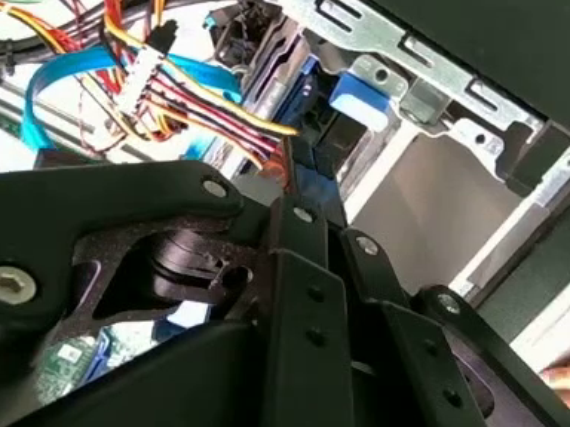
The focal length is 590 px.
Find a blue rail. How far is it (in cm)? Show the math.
Location: (358, 100)
Opposite edges: (334, 86), (388, 117)
Apparent size = sqrt((388 - 334)^2 + (117 - 86)^2) = 62 px
Actual size: about 1.7 cm
Distance = focal length * actual size / apparent size = 590 * 1.7 / 62 = 16.2 cm
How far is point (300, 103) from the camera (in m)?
0.174
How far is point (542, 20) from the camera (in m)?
0.143
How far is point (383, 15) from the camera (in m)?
0.146
